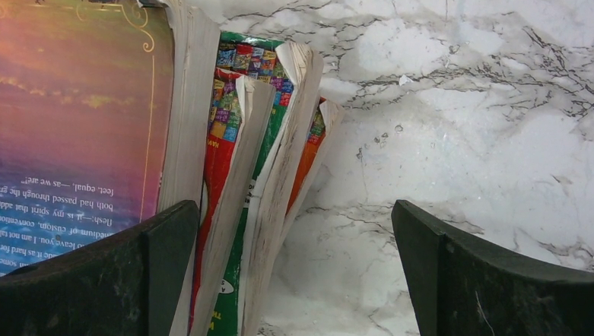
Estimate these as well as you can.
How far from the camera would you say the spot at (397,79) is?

25.2 centimeters.

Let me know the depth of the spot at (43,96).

Approximately 13.7 centimeters.

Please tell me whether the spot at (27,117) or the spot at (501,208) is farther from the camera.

The spot at (501,208) is farther.

